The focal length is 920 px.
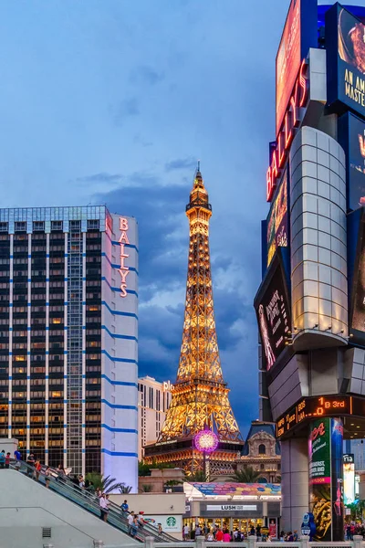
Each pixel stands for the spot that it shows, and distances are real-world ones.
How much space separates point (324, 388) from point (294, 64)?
727 inches

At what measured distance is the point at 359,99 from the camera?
4731 centimetres

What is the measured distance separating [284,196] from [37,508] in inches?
910

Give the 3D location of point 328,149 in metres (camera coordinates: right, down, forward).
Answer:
(7.08, -6.02, 44.41)

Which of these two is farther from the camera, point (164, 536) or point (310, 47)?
point (310, 47)

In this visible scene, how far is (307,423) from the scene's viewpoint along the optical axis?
4653 centimetres

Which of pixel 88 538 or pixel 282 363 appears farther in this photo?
pixel 282 363

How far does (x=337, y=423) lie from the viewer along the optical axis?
144ft

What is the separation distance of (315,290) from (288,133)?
12.7 metres

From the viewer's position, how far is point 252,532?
50.9 metres

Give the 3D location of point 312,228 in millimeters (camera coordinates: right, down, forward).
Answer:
(6128, -2129, 43312)

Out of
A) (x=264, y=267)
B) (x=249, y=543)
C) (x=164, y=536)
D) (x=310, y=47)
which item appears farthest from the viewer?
(x=264, y=267)

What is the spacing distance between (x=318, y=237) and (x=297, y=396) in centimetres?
871

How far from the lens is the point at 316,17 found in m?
49.2

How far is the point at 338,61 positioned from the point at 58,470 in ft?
79.5

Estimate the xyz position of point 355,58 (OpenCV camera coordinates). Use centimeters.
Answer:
(900, -1119, 4784)

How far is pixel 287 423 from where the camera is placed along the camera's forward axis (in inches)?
2009

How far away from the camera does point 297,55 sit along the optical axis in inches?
1962

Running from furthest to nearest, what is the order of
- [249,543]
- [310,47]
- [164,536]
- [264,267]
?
1. [264,267]
2. [310,47]
3. [164,536]
4. [249,543]

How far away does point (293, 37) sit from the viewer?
171 feet

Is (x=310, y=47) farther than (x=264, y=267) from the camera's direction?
No

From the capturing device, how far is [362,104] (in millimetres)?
47594

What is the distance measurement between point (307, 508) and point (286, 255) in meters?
15.2
